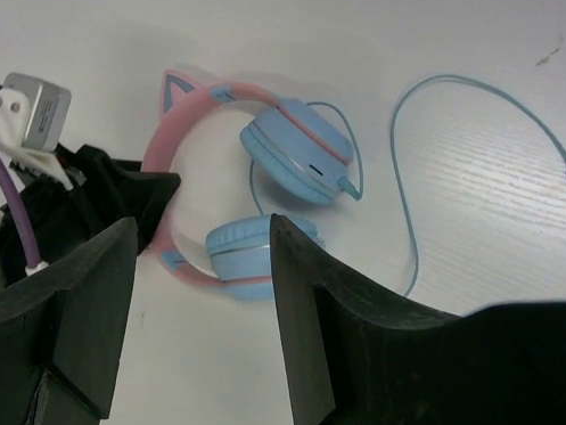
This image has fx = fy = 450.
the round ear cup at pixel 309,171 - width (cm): 7.3
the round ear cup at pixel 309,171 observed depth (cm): 29.6
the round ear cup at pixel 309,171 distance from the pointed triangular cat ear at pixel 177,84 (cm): 18.7
